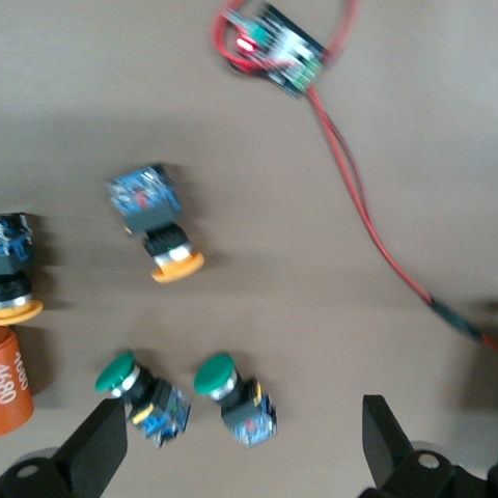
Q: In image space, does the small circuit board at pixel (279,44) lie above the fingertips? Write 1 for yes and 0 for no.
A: 1.
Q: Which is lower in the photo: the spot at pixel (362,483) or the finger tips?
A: In the photo, the spot at pixel (362,483) appears lower than the finger tips.
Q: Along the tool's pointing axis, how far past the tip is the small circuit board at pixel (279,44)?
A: Around 10.3 centimeters forward.
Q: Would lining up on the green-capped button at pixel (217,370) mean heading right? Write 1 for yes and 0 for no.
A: 0
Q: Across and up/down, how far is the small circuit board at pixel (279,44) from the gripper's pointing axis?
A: The sideways and vertical offset from the gripper's axis to the small circuit board at pixel (279,44) is 1.5 centimeters to the right and 18.5 centimeters up.
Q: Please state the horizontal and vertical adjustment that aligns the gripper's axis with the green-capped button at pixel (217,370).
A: The alignment correction needed for the green-capped button at pixel (217,370) in the end effector's frame is 3.5 centimeters to the left and 4.8 centimeters down.
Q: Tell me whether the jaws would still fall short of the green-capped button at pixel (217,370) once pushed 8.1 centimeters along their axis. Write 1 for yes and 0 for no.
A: 1
